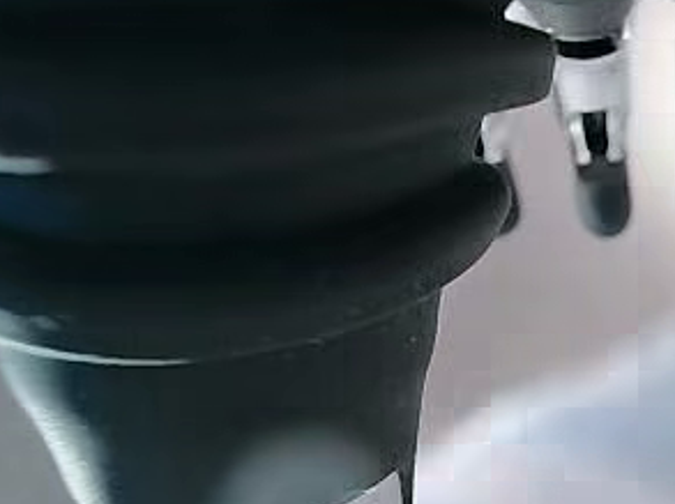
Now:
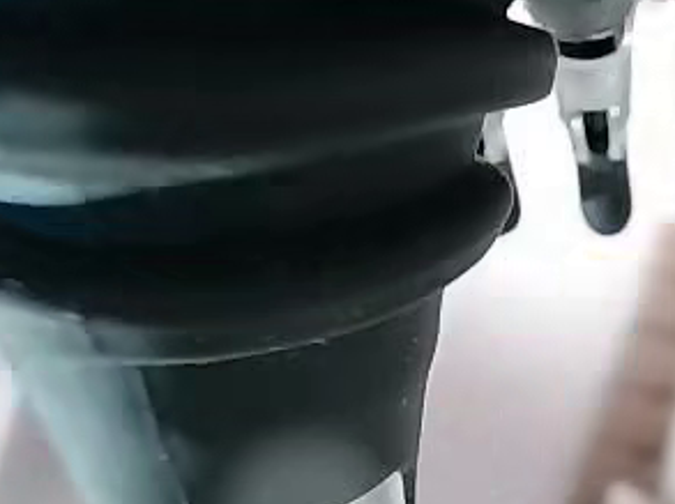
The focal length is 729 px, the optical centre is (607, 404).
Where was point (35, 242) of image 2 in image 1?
on the gripper
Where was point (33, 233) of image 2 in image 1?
on the gripper
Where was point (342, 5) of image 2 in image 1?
on the gripper
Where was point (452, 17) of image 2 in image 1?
on the gripper
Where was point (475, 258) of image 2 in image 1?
on the gripper
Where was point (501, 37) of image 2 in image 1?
on the gripper
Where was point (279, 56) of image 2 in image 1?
on the gripper
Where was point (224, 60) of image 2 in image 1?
on the gripper
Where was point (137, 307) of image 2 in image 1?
on the gripper
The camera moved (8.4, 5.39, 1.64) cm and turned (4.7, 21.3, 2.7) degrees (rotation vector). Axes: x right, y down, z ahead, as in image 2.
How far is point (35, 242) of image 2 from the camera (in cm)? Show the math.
Same point in image 1: it moves with the camera, so can't triangulate
Estimated depth ≈ 4.9 cm
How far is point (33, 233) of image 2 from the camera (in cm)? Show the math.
Same point in image 1: it moves with the camera, so can't triangulate
Estimated depth ≈ 4.9 cm
